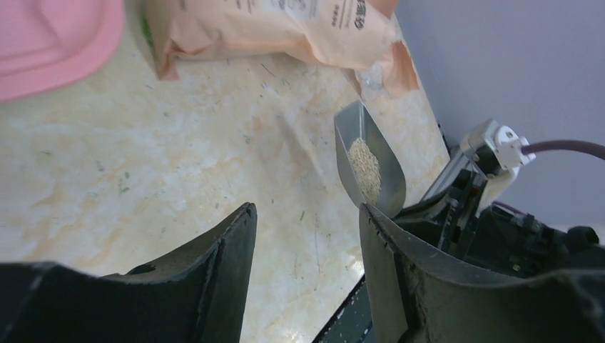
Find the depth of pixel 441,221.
12.0 inches
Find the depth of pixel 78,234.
10.2 inches
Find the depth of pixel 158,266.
3.0 inches
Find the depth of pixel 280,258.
15.1 inches
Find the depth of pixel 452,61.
26.6 inches
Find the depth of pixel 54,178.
9.9 inches
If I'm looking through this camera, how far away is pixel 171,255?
3.5 inches
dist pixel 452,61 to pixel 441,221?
20.0 inches
